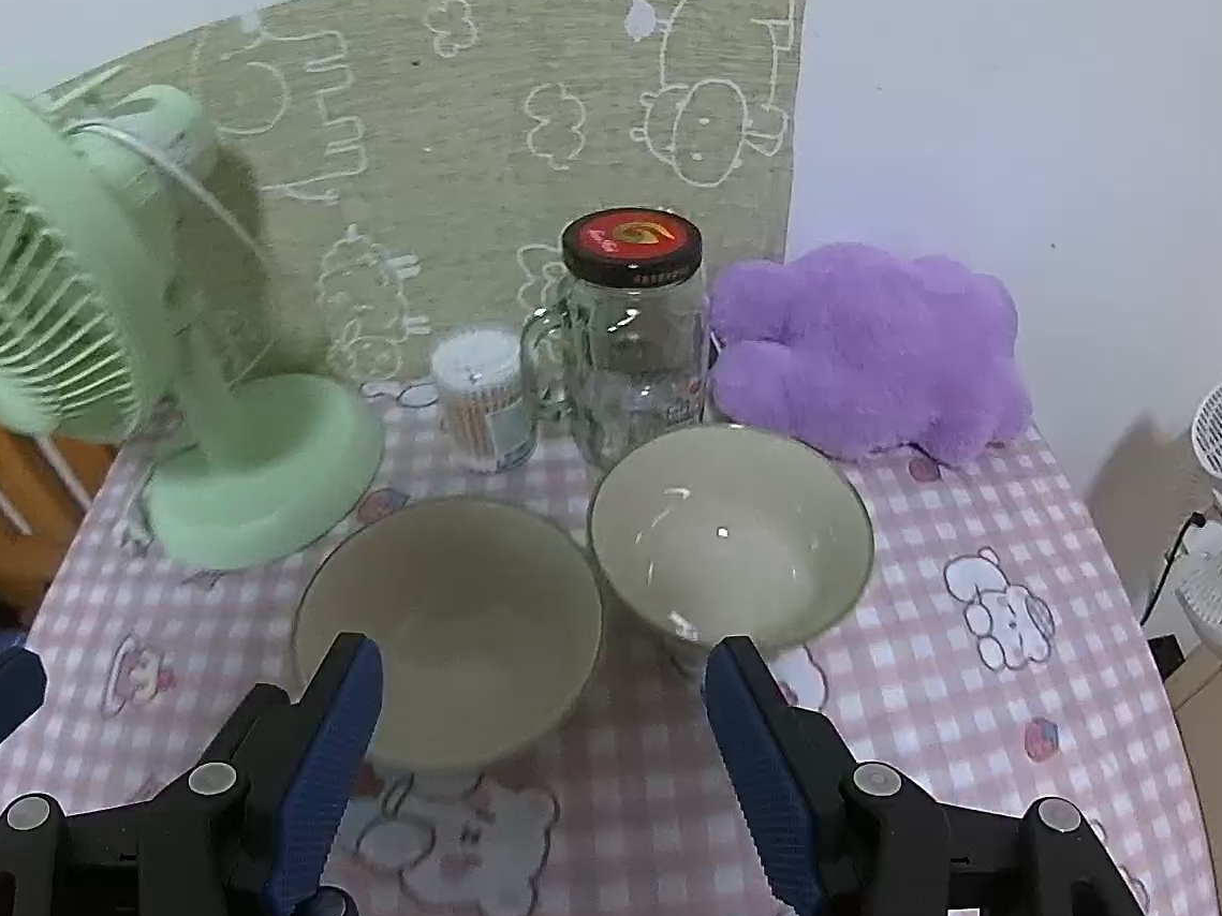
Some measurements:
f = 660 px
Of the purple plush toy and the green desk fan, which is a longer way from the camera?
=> purple plush toy
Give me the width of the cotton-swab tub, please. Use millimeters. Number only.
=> 53
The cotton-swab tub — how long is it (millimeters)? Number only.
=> 89
